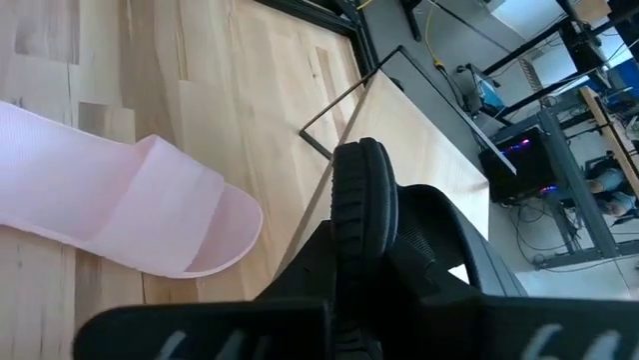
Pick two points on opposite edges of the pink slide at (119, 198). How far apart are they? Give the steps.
Physical size ≈ 9.1 cm
Opposite edges: (101, 255), (137, 143)
Apparent size = √((137 - 101)² + (255 - 143)²) = 118 px
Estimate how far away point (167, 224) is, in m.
0.245
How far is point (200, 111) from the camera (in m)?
0.361
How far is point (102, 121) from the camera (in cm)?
29.5
